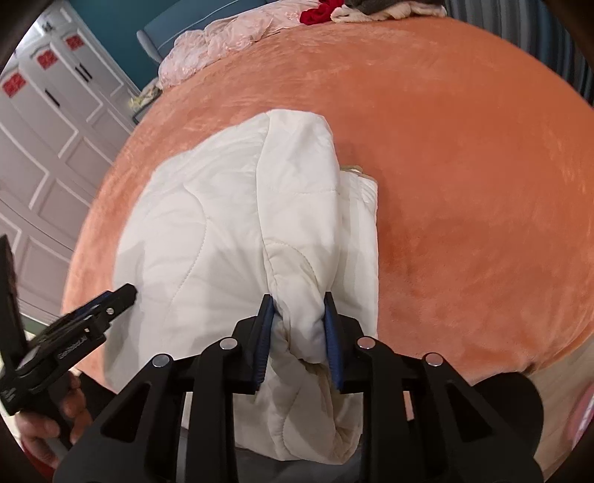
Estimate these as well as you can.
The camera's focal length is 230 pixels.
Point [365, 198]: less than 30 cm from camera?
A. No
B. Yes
B. Yes

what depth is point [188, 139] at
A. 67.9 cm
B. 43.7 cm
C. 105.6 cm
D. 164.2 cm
B. 43.7 cm

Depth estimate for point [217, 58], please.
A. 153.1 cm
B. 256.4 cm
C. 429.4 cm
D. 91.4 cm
D. 91.4 cm

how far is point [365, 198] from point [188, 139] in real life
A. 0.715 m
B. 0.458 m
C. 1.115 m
B. 0.458 m

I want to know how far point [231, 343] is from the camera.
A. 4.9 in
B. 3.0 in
B. 3.0 in

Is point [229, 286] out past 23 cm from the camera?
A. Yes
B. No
B. No

